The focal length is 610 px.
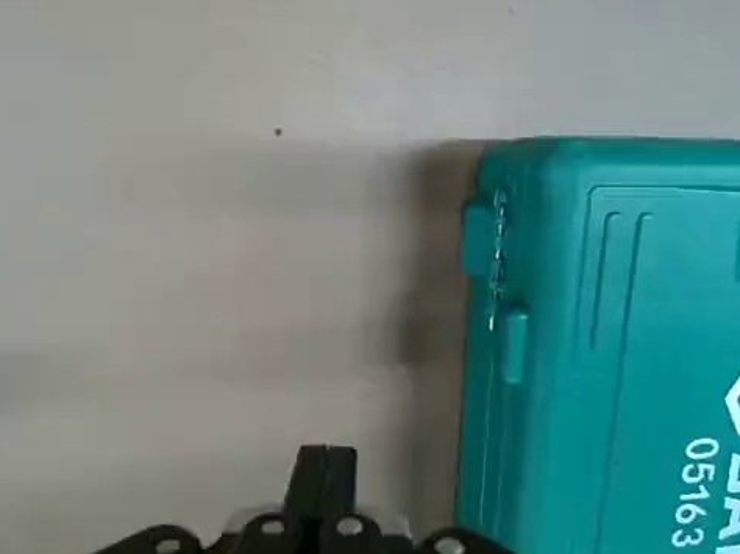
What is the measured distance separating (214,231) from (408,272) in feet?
0.338

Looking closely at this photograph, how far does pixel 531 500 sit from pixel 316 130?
189mm

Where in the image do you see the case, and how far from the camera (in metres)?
(654, 383), 0.240 metres

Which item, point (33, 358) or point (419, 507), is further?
point (419, 507)

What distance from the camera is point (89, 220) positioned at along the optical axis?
26.0 cm

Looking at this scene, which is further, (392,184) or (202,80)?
(392,184)

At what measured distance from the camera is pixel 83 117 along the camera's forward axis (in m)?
0.251

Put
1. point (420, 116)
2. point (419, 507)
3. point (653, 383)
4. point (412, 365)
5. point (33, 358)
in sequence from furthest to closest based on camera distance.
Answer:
point (419, 507)
point (412, 365)
point (420, 116)
point (33, 358)
point (653, 383)

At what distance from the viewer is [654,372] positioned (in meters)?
0.239

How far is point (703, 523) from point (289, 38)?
0.934 feet

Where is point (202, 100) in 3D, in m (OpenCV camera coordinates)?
(-0.074, -0.078, 0.267)

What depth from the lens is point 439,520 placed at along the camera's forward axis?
0.366m

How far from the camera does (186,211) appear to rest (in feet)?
0.899

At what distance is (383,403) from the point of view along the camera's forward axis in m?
0.334

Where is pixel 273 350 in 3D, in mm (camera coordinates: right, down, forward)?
(-48, 37, 303)

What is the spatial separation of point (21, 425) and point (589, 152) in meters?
0.264

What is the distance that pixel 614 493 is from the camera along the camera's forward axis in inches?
9.78

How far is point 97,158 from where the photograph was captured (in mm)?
256
